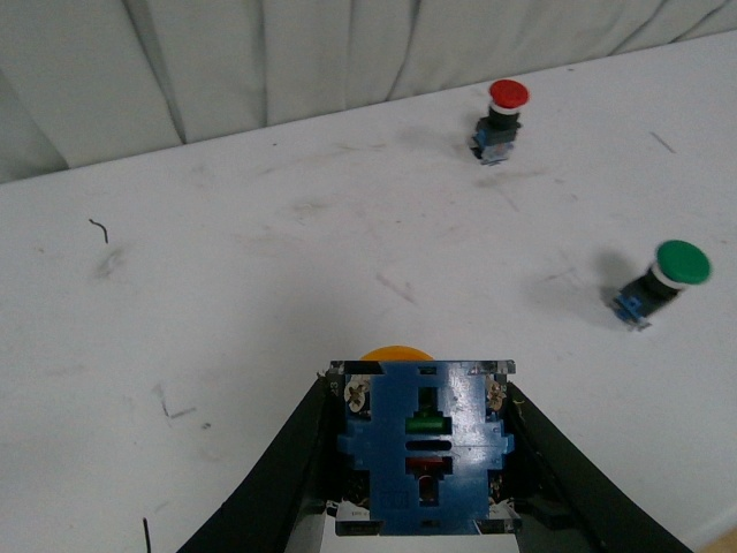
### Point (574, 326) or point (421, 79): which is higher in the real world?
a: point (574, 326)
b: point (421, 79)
b

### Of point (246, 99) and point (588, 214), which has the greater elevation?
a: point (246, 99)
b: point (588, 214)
a

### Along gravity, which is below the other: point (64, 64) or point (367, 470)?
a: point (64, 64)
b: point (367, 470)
a

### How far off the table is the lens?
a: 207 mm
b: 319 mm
b

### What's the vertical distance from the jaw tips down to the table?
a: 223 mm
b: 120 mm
a

